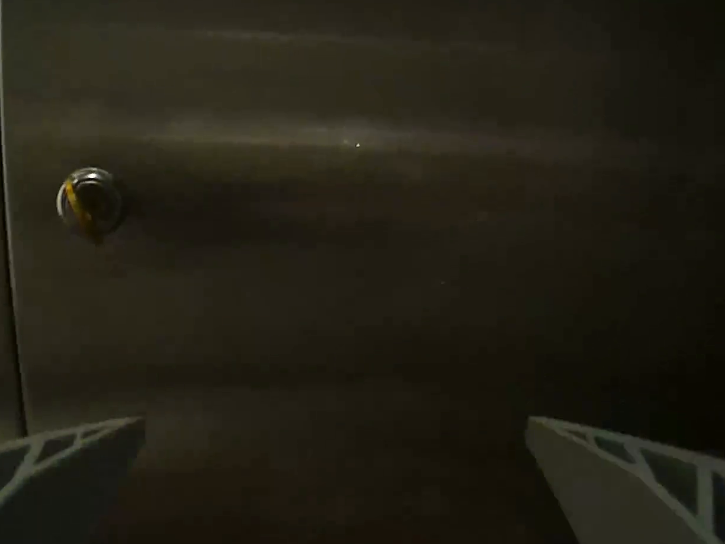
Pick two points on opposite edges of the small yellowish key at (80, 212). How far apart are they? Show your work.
True size ≈ 2.2 cm
Opposite edges: (65, 181), (96, 243)
Size in pixels = √((96 - 65)² + (243 - 181)²) = 69 px
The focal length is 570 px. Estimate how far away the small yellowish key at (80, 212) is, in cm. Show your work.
Distance = focal length × true size / size in pixels = 570 × 2.2 / 69 = 18.2 cm
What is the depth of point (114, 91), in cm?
17.2
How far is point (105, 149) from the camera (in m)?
0.176
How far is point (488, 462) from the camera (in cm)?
26.3
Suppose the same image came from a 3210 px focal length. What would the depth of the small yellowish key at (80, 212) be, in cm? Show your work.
Distance = focal length × true size / size in pixels = 3210 × 2.2 / 69 = 102.3 cm
